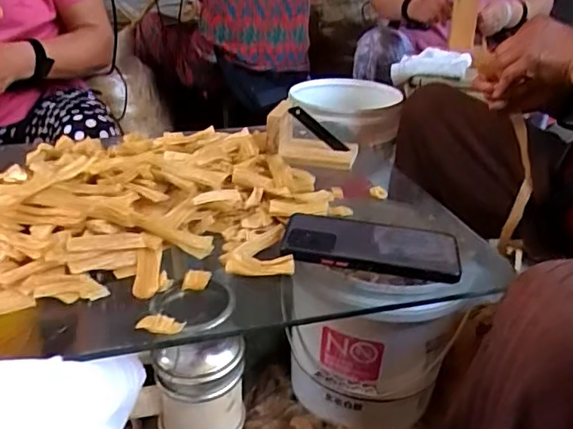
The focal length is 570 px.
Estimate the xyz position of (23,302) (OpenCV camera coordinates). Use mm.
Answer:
(-215, 72, 468)

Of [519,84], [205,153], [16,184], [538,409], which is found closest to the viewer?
[538,409]

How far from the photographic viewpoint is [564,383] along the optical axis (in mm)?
444

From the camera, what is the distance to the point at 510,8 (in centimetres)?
139.3

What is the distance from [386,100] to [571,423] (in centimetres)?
95.4

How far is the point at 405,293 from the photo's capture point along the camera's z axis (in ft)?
2.370

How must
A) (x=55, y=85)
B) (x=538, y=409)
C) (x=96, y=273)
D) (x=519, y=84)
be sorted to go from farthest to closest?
(x=55, y=85), (x=519, y=84), (x=96, y=273), (x=538, y=409)

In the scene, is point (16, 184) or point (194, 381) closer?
point (194, 381)

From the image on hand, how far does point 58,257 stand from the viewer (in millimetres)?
493

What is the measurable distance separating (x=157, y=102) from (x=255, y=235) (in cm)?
126.0

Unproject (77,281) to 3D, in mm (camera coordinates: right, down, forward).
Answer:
(-175, 57, 479)

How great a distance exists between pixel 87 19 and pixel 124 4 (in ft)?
4.502

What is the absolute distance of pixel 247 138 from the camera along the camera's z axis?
27.63 inches

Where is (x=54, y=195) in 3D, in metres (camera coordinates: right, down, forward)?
(-0.224, -0.019, 0.551)

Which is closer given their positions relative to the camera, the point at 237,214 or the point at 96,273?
the point at 96,273

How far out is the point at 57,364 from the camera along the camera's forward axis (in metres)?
0.398

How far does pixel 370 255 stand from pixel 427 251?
0.187 feet

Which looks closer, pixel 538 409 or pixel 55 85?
pixel 538 409

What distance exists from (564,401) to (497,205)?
18.06 inches

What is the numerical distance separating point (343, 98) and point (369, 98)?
78 mm

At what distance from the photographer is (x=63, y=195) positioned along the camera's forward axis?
555 millimetres

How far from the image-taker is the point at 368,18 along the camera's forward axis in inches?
75.61

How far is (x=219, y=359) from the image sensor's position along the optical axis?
484 mm
